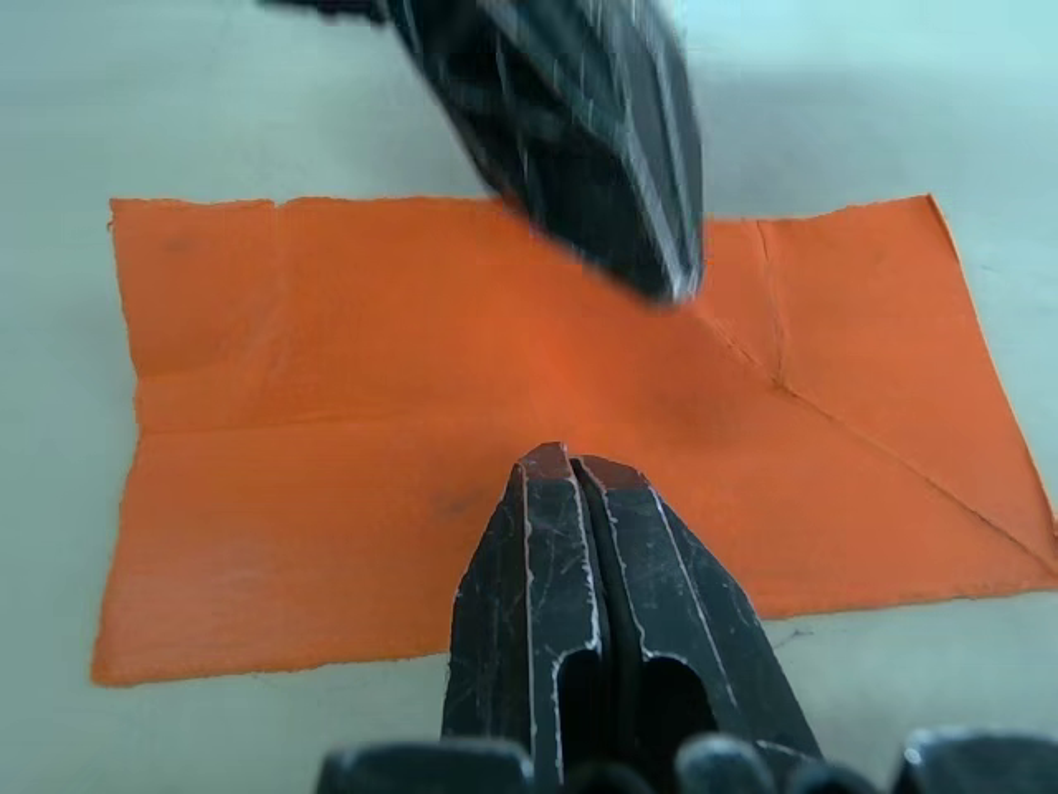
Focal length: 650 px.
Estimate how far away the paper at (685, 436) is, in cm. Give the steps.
Physical size ≈ 16.0 cm
Edges: (139, 441), (1020, 433)
Apparent size = √((1020 − 139)² + (441 − 433)²) = 881 px
Distance from the camera = focal length × physical size ÷ apparent size = 650 × 16.0 ÷ 881 = 11.8 cm
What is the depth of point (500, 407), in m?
0.115
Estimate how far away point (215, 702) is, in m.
0.094
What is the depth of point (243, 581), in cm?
10.1
